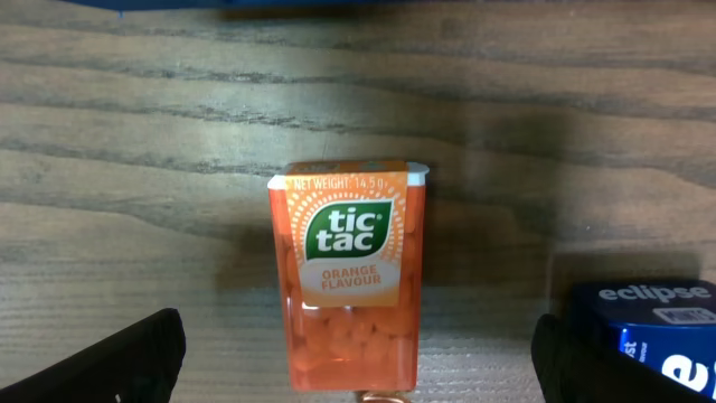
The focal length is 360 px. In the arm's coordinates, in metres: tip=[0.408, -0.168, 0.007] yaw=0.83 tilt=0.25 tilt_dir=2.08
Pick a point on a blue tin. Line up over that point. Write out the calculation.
Blue tin: pixel (655, 325)
Spot straight below the gripper: (351, 335)
Error right in the image ≈ 0.072 m
Error up in the image ≈ 0.009 m
Image right, in the arm's axes = (cos(yaw), sin(yaw)) = (cos(0.83), sin(0.83)) = (0.675, 0.738)
Image up, in the arm's axes = (-sin(yaw), cos(yaw)) = (-0.738, 0.675)
Move = error right × image right + error up × image up = 0.072 × (0.675, 0.738) + 0.009 × (-0.738, 0.675) = (0.042, 0.059) m
Target = tip + move = (0.408, -0.168) + (0.042, 0.059) = (0.450, -0.109) m
Distance to move = √(0.042² + 0.059²) = 0.072 m
Lined up before moving (within 0.02 m)? 0.072 ≥ 0.02, so no
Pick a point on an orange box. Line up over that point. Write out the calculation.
Orange box: pixel (348, 270)
Spot straight below the gripper: (351, 335)
Error right in the image ≈ -0.001 m
Error up in the image ≈ 0.020 m
Image right, in the arm's axes = (cos(yaw), sin(yaw)) = (cos(0.83), sin(0.83)) = (0.675, 0.738)
Image up, in the arm's axes = (-sin(yaw), cos(yaw)) = (-0.738, 0.675)
Move = error right × image right + error up × image up = -0.001 × (0.675, 0.738) + 0.020 × (-0.738, 0.675) = (-0.015, 0.013) m
Target = tip + move = (0.408, -0.168) + (-0.015, 0.013) = (0.393, -0.155) m
Distance to move = √((-0.015)² + 0.013²) = 0.01985 m
Lined up before moving (within 0.02 m)? 0.01985 < 0.02, so yes
